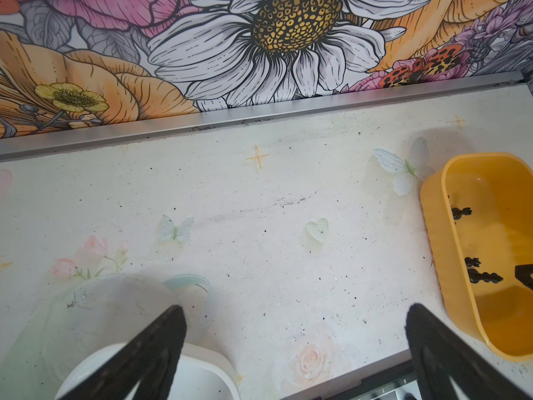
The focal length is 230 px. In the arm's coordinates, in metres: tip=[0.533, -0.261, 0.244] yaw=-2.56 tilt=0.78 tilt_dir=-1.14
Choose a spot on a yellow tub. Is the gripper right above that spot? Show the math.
Yellow tub: at (507, 234)
Where the gripper would land: (270, 283)
Gap right in the image ≈ 0.383 m
Gap up in the image ≈ 0.063 m
Image right, in the arm's axes = (cos(yaw), sin(yaw)) = (cos(-2.56), sin(-2.56)) = (-0.836, -0.549)
Image up, in the arm's axes = (-sin(yaw), cos(yaw)) = (0.549, -0.836)
Move = gap right * image right + gap up * image up = 0.383 * (-0.836, -0.549) + 0.063 * (0.549, -0.836) = (-0.286, -0.263) m
New position = tip + move = (0.533, -0.261) + (-0.286, -0.263) = (0.247, -0.524) m
Length of the move = sqrt((-0.286)^2 + (-0.263)^2) = 0.389 m
Lined up (within 0.02 m)? 0.389 >= 0.02, so no
